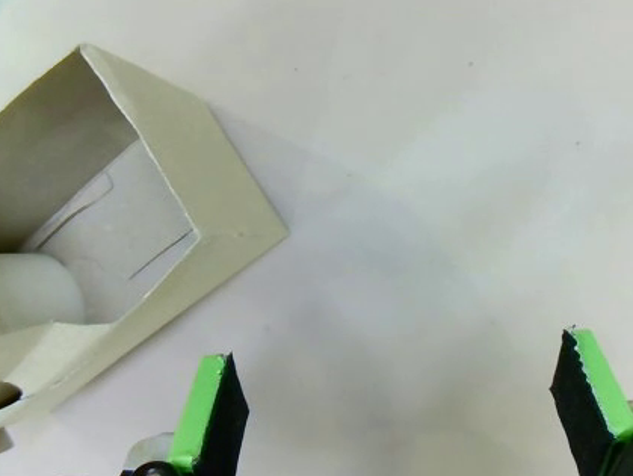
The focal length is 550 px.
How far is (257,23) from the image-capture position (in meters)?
0.255

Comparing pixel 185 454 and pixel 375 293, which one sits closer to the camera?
pixel 185 454

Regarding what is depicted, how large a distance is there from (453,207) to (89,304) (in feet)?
0.628

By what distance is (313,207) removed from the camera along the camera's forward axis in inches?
9.70

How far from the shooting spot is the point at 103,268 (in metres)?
0.272

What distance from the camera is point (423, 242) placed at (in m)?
0.235

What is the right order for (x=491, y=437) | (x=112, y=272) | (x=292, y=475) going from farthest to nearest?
(x=112, y=272) > (x=292, y=475) > (x=491, y=437)

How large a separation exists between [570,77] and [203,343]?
0.211 meters

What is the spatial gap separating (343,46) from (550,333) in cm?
16.1

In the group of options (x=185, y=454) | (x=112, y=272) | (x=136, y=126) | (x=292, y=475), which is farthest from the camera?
(x=112, y=272)

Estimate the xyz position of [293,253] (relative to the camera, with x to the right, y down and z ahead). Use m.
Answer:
(-0.010, 0.007, 0.248)

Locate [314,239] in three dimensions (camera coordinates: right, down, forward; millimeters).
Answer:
(-1, 1, 246)

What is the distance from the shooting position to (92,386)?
27.4cm

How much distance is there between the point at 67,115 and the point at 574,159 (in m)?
0.219

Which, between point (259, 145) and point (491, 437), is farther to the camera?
point (259, 145)

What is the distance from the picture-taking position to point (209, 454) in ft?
0.346

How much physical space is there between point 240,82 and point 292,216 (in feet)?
0.232

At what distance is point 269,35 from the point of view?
9.98 inches

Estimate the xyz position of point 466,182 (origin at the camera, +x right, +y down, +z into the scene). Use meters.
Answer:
(0.065, -0.024, 0.231)

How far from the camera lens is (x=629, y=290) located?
212 mm

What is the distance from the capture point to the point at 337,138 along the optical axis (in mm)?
244

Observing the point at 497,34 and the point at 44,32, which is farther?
the point at 44,32
